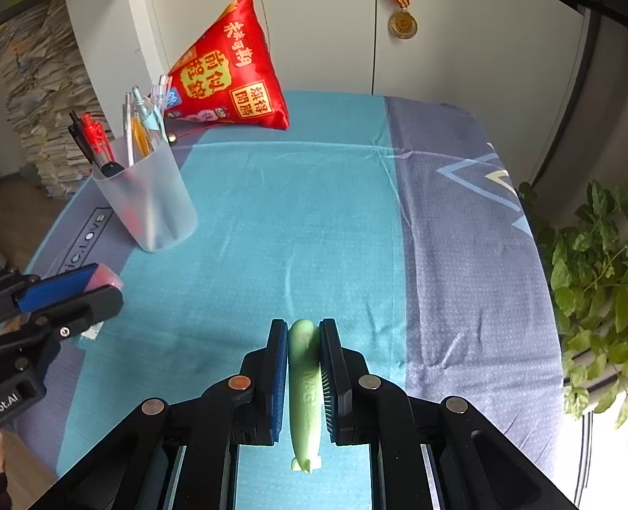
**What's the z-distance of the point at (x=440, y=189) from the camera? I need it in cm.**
Approximately 27 cm.

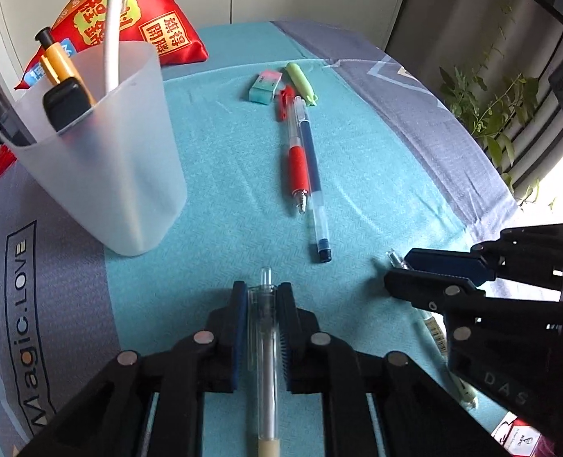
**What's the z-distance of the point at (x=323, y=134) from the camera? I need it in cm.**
Approximately 19 cm.

